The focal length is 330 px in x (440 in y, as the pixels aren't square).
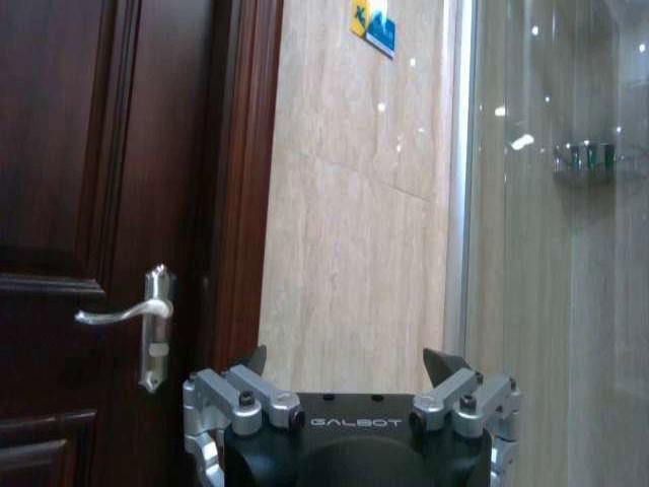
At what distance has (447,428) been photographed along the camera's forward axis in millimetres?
119

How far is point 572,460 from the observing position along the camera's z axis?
122.7 centimetres

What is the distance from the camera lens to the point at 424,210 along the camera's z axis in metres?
0.759

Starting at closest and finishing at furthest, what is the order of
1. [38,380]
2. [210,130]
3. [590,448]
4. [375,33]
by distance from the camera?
[38,380], [210,130], [375,33], [590,448]

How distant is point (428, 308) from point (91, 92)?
693 mm

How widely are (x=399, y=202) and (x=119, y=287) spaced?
20.70 inches

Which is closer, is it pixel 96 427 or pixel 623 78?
pixel 96 427

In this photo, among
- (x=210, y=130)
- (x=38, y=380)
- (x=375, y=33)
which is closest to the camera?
(x=38, y=380)

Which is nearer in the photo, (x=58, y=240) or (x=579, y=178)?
(x=58, y=240)

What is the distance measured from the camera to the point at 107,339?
460 millimetres

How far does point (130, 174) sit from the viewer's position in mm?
491

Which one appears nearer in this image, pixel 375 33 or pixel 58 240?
pixel 58 240

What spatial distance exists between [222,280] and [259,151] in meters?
0.155

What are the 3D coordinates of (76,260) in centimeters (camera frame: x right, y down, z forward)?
(-35.7, 1.6, 45.3)

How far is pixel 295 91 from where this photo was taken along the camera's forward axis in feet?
1.845

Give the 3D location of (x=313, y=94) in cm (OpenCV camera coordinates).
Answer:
(-3.3, -20.1, 58.5)

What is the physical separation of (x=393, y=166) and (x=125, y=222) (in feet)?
1.643

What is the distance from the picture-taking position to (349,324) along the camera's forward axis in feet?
2.025

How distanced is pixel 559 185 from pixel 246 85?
1.233 metres

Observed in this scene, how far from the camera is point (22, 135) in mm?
423

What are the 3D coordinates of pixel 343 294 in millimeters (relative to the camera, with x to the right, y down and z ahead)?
(21, 68, 611)

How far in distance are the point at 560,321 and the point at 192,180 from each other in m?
1.303

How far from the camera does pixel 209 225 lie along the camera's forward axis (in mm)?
500
